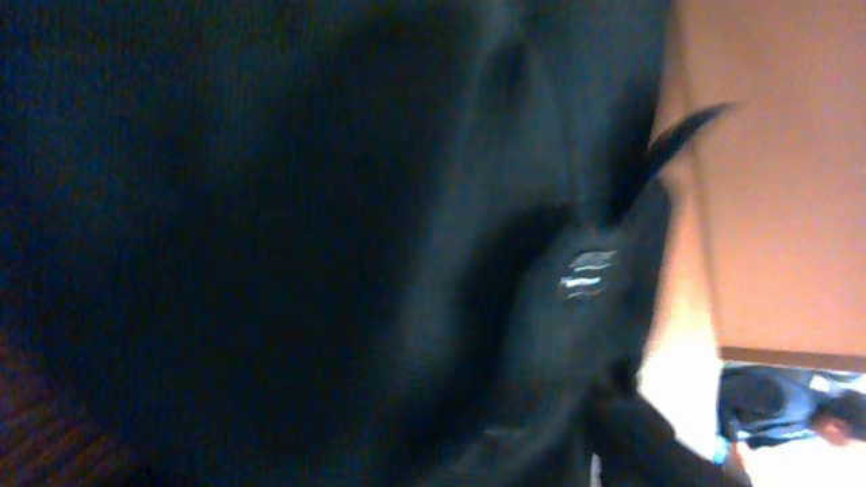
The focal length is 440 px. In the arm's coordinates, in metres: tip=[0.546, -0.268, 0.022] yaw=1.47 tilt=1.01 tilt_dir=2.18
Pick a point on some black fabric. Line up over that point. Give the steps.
Black fabric: at (314, 177)
Spot straight below the gripper: (380, 390)
Error right in the image ≈ -0.017 m
Error up in the image ≈ 0.050 m
Image right, in the arm's axes = (cos(yaw), sin(yaw)) = (cos(1.47), sin(1.47)) = (0.101, 0.995)
Image up, in the arm's axes = (-sin(yaw), cos(yaw)) = (-0.995, 0.101)
Move = error right × image right + error up × image up = -0.017 × (0.101, 0.995) + 0.050 × (-0.995, 0.101) = (-0.051, -0.012) m
Goal = tip + move = (0.546, -0.268) + (-0.051, -0.012) = (0.495, -0.280) m
Length of the move = √((-0.051)² + (-0.012)²) = 0.052 m
Lined up already (within 0.02 m)? 0.052 ≥ 0.02, so no
